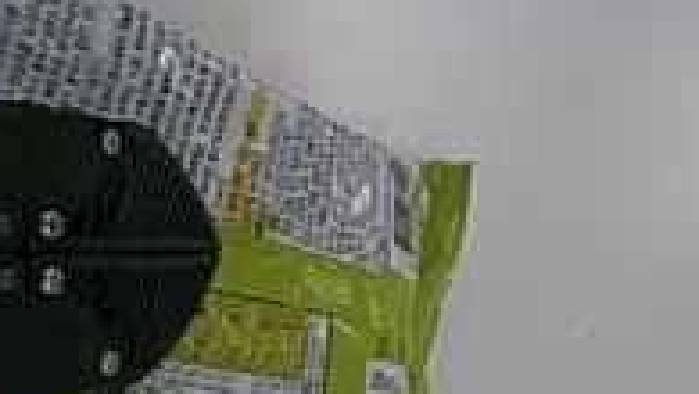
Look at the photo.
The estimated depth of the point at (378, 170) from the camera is 31.1 centimeters.
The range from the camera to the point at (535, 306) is 37.4 centimeters.
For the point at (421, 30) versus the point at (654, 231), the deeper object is the point at (654, 231).
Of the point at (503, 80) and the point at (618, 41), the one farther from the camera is the point at (618, 41).
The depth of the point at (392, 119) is 34.2 centimeters.
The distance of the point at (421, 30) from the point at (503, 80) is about 5.7 centimeters.
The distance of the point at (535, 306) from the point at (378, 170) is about 12.0 centimeters.
